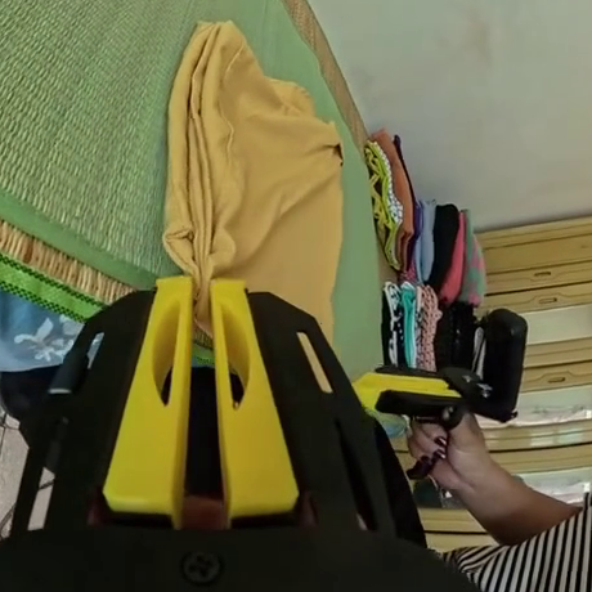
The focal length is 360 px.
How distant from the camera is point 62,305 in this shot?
0.563 feet

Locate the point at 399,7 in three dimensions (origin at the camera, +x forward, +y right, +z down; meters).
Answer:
(0.912, 0.378, -0.874)

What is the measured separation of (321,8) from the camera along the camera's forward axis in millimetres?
930

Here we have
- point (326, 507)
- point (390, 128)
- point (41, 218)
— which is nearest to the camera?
point (326, 507)

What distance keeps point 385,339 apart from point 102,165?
1.043 m

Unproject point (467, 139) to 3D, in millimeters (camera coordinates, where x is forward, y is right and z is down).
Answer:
(1428, 771, -651)

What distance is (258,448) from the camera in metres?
0.072

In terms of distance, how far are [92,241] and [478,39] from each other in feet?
4.475

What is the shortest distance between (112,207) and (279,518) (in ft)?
0.716

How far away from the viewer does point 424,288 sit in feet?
4.061

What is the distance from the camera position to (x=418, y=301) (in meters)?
1.202

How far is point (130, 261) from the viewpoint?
0.223 meters

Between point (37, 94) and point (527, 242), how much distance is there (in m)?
2.322

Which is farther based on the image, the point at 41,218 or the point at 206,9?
the point at 206,9

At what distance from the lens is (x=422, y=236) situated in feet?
5.225

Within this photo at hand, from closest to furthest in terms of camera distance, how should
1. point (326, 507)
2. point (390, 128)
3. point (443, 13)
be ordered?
point (326, 507) → point (443, 13) → point (390, 128)

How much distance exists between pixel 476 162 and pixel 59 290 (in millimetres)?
1812

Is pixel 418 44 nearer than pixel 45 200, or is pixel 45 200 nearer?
pixel 45 200

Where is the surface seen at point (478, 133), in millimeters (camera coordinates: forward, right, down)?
(1388, 806, -666)

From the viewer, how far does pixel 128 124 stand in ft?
0.780

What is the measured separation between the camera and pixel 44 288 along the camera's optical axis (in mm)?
161

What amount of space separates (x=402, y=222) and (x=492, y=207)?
3.338 ft

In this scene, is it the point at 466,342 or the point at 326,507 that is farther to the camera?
the point at 466,342
